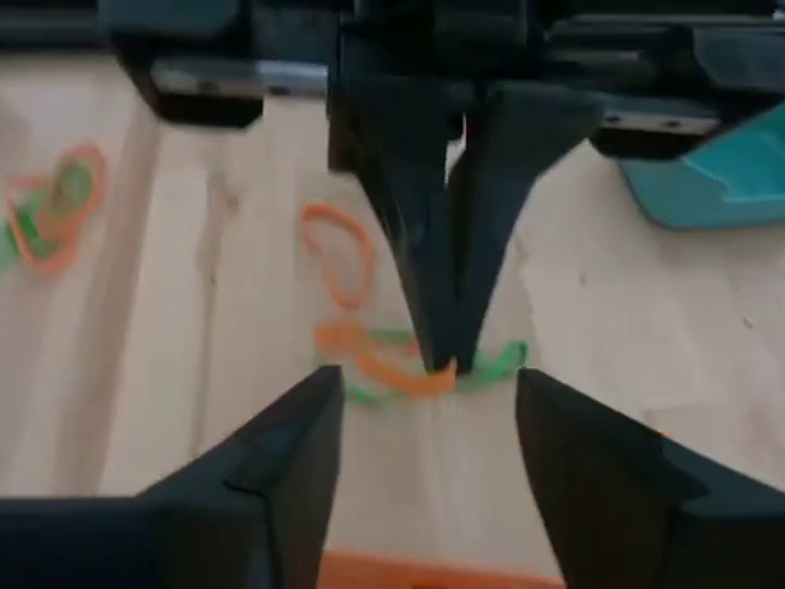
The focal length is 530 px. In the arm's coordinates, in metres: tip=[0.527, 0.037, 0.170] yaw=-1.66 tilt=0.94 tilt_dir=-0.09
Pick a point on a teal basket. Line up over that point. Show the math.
Teal basket: at (784, 169)
Going straight down, the gripper lands at: (405, 530)
Offset right in the picture ≈ 0.282 m
Offset up in the picture ≈ 0.244 m
Picture right, in the arm's axes = (cos(yaw), sin(yaw)) = (cos(-1.66), sin(-1.66)) = (-0.089, -0.996)
Picture up, in the arm's axes = (-sin(yaw), cos(yaw)) = (0.996, -0.089)
Move = offset right × picture right + offset up × picture up = 0.282 × (-0.089, -0.996) + 0.244 × (0.996, -0.089) = (0.218, -0.303) m
New position = tip + move = (0.527, 0.037) + (0.218, -0.303) = (0.745, -0.266) m
Distance to move = √(0.218² + (-0.303)²) = 0.373 m
Lined up before moving (within 0.02 m)? 0.373 ≥ 0.02, so no
